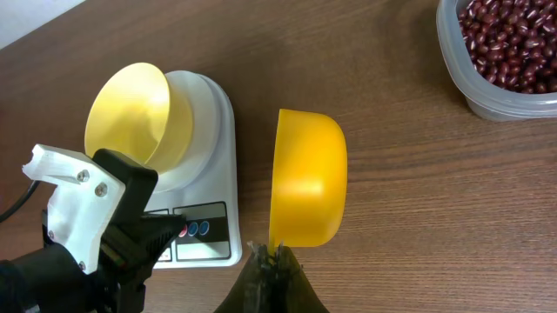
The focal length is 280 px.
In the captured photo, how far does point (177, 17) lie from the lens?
0.411 m

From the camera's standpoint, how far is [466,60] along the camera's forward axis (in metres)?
0.170

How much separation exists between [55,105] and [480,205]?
0.628m

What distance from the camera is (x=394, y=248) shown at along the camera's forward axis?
228 mm

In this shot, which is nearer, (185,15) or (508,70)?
(508,70)

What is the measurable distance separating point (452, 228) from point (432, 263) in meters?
0.030

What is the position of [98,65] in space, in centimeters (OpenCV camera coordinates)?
(-29.6, -15.1, 46.7)

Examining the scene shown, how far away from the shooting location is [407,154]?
24.0cm

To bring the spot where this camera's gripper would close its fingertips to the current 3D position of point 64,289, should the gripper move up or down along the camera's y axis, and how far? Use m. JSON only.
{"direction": "down", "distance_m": 0.050}

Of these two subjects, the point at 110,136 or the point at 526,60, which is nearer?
the point at 526,60

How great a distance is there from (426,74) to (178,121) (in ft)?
0.747

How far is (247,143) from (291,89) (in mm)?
75

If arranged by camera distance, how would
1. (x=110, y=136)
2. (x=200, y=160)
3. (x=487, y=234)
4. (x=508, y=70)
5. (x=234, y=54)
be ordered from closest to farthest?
1. (x=508, y=70)
2. (x=487, y=234)
3. (x=200, y=160)
4. (x=110, y=136)
5. (x=234, y=54)

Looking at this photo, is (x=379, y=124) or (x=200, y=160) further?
(x=200, y=160)

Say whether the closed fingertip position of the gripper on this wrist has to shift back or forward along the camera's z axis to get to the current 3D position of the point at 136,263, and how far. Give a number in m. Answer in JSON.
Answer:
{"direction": "forward", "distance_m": 0.100}

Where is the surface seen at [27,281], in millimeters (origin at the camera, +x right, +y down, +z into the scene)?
(-150, 76, 169)

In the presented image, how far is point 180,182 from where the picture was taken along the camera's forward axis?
290 mm

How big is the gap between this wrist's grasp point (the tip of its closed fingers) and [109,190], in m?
0.134

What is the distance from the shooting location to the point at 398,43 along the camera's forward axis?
0.266 m

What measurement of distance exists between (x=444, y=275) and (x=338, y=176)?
0.170 m

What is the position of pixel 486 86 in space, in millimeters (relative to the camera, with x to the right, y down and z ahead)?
(122, -40, 162)

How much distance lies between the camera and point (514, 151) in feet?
0.689

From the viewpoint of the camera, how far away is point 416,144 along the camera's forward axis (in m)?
0.239

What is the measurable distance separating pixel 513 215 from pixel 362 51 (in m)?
0.186

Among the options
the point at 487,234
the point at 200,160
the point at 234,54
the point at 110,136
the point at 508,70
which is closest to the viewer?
the point at 508,70

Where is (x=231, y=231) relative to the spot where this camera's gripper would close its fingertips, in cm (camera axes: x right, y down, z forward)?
(-4.3, 3.8, 17.7)

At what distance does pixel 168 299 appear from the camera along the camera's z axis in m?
0.305
